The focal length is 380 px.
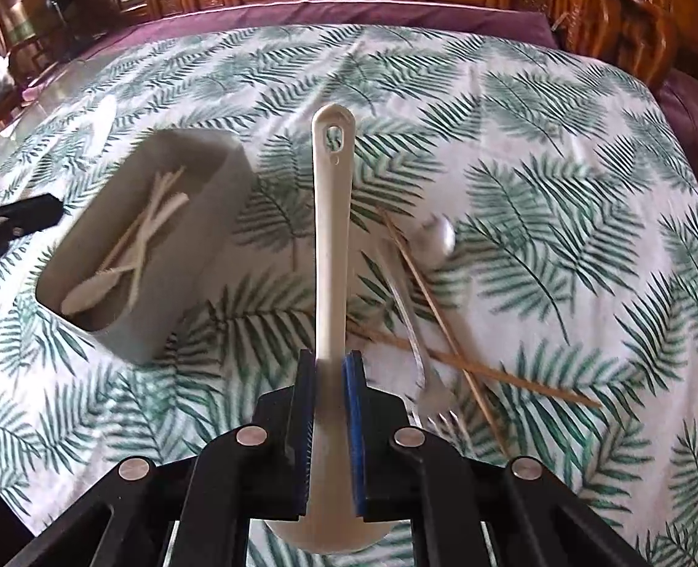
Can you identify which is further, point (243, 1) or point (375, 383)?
point (243, 1)

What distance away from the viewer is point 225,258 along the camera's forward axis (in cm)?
29.8

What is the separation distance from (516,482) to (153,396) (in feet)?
0.809

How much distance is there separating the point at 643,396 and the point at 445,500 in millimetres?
245

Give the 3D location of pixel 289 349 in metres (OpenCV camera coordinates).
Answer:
(-0.040, 0.045, 0.251)

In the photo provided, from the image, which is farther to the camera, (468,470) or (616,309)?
(616,309)

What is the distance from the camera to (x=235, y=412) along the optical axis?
0.229m

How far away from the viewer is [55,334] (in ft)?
0.883

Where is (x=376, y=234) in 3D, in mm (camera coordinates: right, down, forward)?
(21, -38, 298)

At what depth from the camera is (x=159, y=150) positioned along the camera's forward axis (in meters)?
0.335

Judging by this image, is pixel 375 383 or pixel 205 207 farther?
pixel 205 207

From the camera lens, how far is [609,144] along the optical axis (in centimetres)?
34.5

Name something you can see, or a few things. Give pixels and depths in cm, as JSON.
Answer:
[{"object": "white ladle", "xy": [331, 224], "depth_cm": 13.1}]

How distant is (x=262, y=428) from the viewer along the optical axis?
82 mm

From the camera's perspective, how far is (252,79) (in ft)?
1.547

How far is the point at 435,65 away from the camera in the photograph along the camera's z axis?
45.0cm

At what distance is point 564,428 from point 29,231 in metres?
0.347

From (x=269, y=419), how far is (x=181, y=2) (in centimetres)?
175.3
